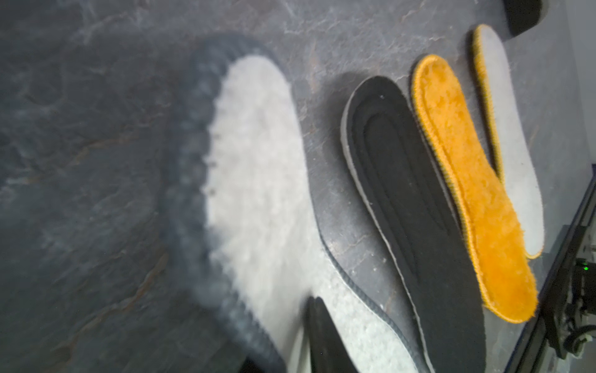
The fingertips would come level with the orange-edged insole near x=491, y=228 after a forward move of eight centimetres.
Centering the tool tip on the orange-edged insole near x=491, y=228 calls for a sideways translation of seventeen centimetres right.
